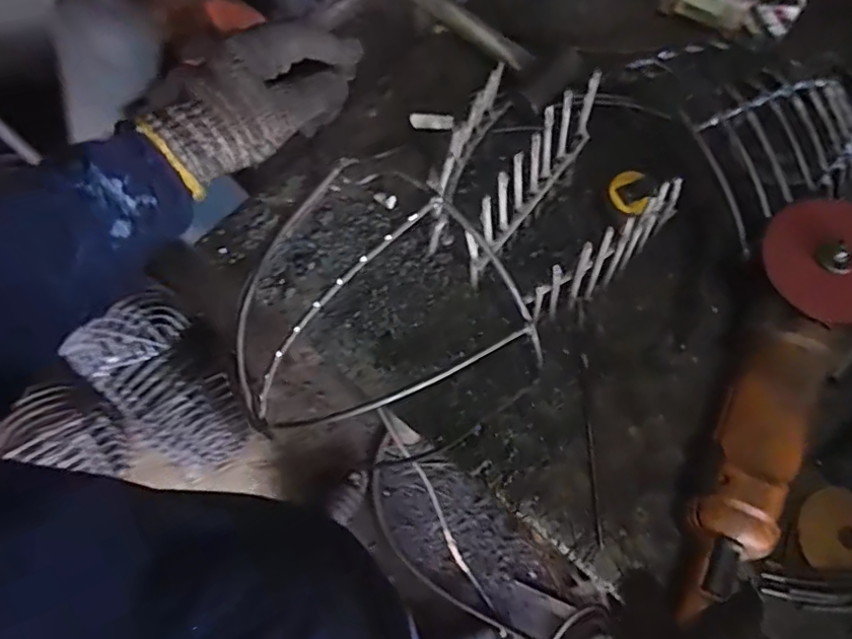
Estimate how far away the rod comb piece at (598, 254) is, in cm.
47.0
